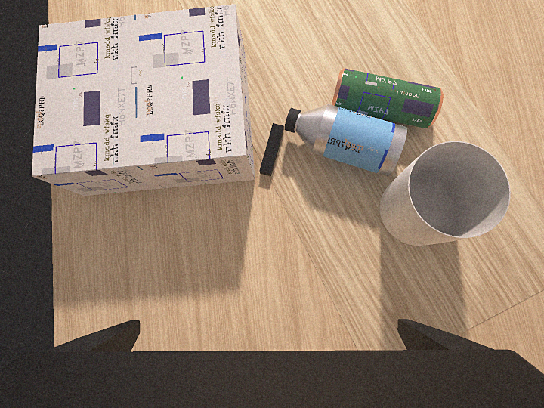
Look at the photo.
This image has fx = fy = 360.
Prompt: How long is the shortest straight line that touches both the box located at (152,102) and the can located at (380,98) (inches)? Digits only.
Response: 4.4

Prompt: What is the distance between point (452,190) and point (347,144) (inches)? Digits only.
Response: 6.0

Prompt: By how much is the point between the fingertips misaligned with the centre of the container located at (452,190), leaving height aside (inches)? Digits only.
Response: 8.0

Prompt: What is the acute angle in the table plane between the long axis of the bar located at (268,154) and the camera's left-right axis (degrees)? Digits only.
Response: 75

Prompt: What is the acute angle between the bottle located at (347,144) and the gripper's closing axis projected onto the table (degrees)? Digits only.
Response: 19

